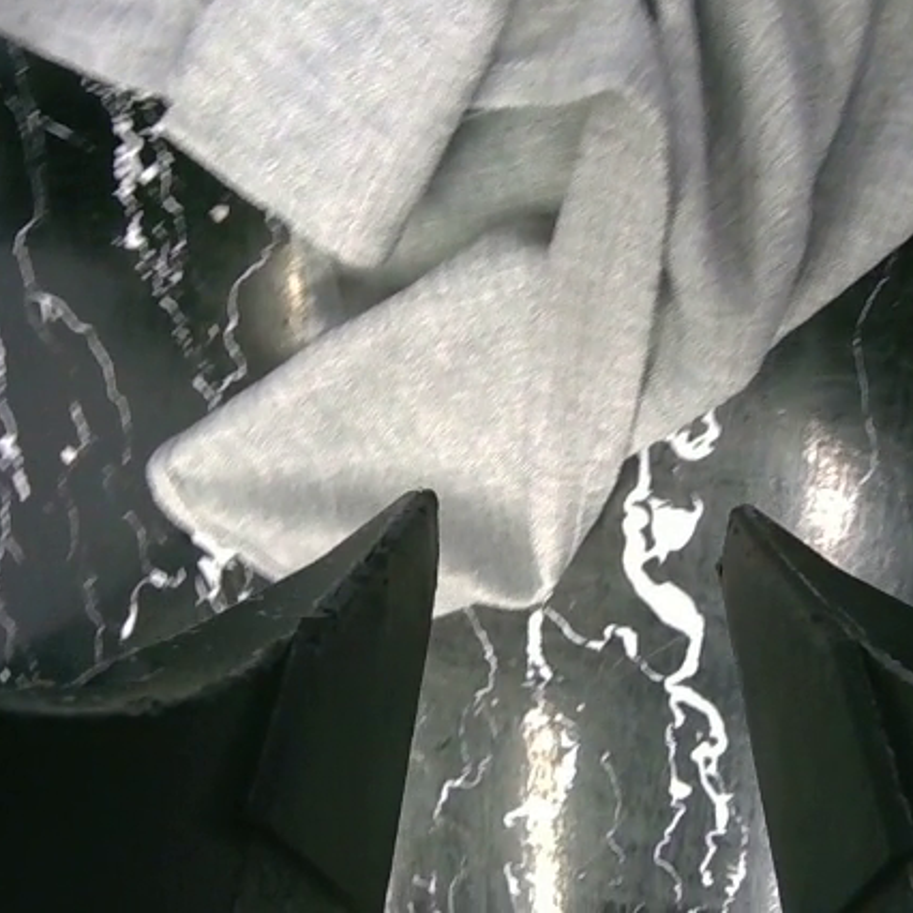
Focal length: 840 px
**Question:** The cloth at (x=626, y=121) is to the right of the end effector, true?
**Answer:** Yes.

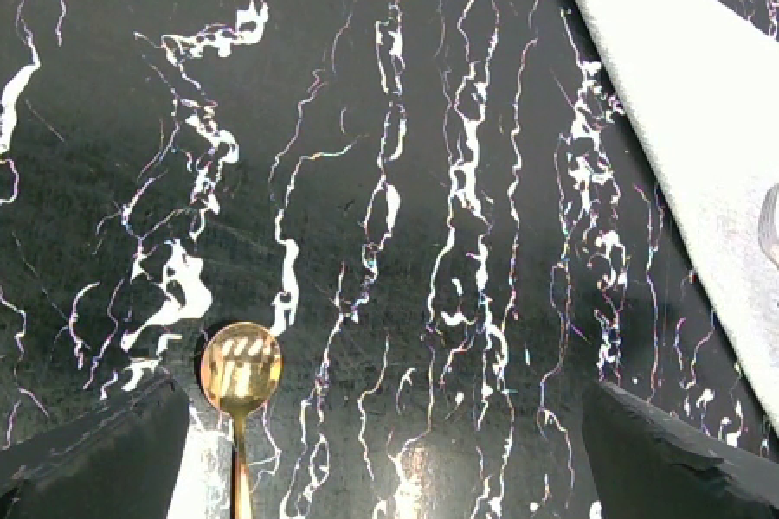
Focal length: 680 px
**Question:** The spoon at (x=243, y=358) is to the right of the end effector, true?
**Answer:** No.

